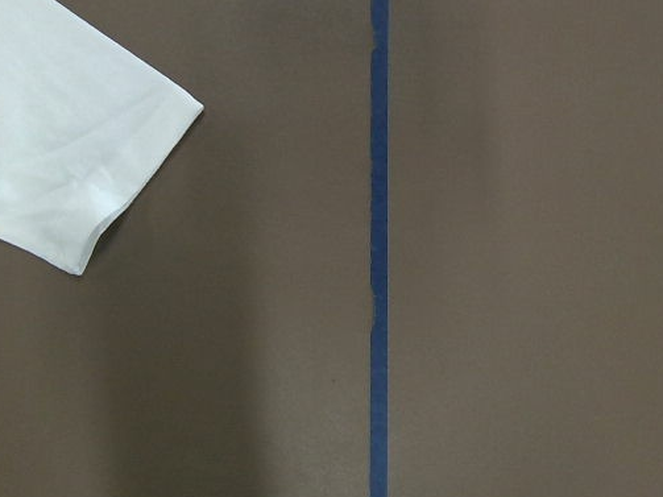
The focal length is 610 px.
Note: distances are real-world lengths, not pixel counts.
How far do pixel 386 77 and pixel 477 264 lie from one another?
11.9 centimetres

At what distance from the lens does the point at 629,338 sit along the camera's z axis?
1.162 feet

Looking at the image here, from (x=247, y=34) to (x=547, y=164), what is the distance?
0.613 ft

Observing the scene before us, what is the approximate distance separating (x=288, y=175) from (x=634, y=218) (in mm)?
200

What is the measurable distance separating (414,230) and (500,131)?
0.075 meters

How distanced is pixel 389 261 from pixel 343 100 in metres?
0.096

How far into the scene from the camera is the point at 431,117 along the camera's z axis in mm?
346

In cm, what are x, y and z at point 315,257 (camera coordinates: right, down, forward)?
(-0.9, 0.5, 34.9)

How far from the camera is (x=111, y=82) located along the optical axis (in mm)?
341

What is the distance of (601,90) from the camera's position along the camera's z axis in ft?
1.136

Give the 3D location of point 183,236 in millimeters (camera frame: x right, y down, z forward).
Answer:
(-85, -7, 348)

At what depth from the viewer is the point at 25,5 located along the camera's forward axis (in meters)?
0.338

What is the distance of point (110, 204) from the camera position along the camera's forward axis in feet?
1.113

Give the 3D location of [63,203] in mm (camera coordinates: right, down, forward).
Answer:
(-150, -25, 340)

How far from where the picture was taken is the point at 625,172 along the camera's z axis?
349mm

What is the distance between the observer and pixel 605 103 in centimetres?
34.7

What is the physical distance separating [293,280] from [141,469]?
0.455 feet

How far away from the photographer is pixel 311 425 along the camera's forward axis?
1.162 feet
